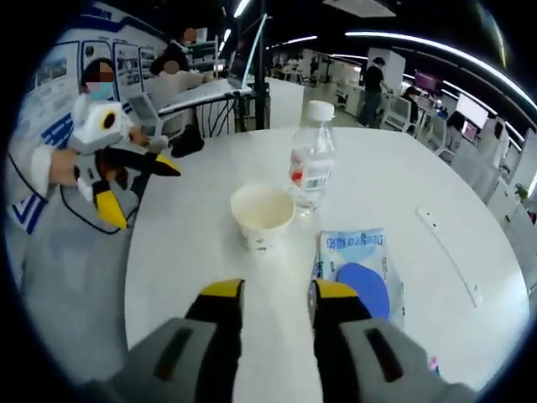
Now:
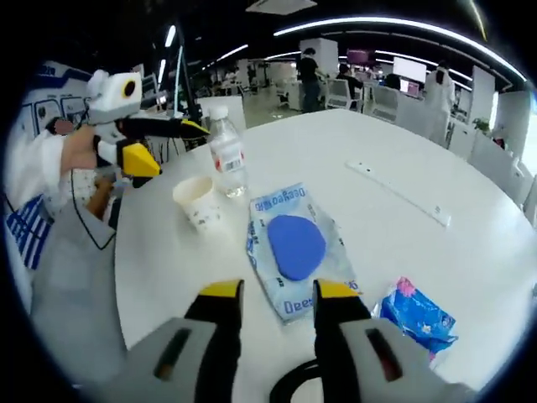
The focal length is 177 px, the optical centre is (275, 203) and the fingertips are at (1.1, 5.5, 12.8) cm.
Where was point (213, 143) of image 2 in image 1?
[301, 149]
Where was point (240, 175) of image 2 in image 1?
[317, 196]
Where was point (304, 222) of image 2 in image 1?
[375, 278]
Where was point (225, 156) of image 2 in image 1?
[311, 170]
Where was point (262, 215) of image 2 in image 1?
[333, 255]
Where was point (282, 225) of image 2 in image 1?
[353, 275]
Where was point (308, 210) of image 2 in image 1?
[381, 263]
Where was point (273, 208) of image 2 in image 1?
[346, 250]
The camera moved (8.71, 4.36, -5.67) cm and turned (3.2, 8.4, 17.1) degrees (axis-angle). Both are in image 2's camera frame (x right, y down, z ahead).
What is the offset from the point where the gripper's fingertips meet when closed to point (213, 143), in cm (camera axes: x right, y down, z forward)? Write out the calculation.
Same point in image 1: (301, 149)
Lens distortion: too large to triangulate
Depth by eye ≈ 27.2 cm
Right of the camera ≈ -10.5 cm
Down from the camera ≈ -10.1 cm
Offset = (right, down, depth) - fingertips = (-10.5, -10.1, 27.2) - (1.1, 5.5, 12.8) = (-11.6, -15.6, 14.4) cm
Would closing now pinch that exact spot? no
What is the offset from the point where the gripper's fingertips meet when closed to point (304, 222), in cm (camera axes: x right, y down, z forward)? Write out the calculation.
Same point in image 1: (375, 278)
Lens distortion: too large to triangulate
Depth by eye ≈ 26.4 cm
Right of the camera = (x - centre x) * depth / focal length = (304 - 275) * 26.4 / 177 = 4.3 cm
Down from the camera = (y - centre y) * depth / focal length = (222 - 203) * 26.4 / 177 = 2.8 cm
Offset = (right, down, depth) - fingertips = (4.3, 2.8, 26.4) - (1.1, 5.5, 12.8) = (3.2, -2.7, 13.6) cm
Would closing now pinch that exact spot? no
